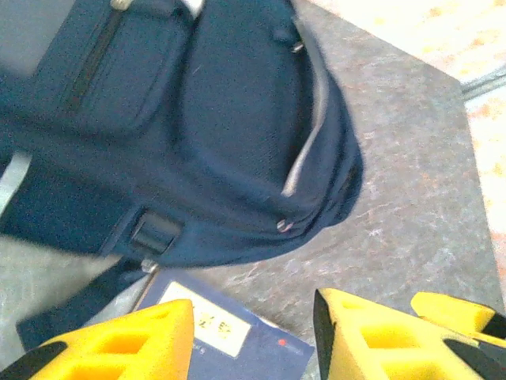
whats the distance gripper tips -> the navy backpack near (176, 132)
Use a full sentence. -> From the fingertips, the distance to the navy backpack near (176, 132) comes to 168 millimetres.
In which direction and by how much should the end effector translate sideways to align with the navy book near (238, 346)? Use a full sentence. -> The left/right gap between the gripper fingers and the navy book near (238, 346) measures 14 millimetres left.
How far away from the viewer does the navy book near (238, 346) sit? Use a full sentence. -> The navy book near (238, 346) is at a depth of 302 millimetres.
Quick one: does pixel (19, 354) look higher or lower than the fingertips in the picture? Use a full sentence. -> In the picture, pixel (19, 354) appears lower than the fingertips.
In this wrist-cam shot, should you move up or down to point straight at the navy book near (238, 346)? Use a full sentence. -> To aim directly at the navy book near (238, 346), the end effector must shift, in its own camera frame, down.
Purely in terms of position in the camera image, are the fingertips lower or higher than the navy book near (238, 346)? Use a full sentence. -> In the camera image, the fingertips appear higher than the navy book near (238, 346).
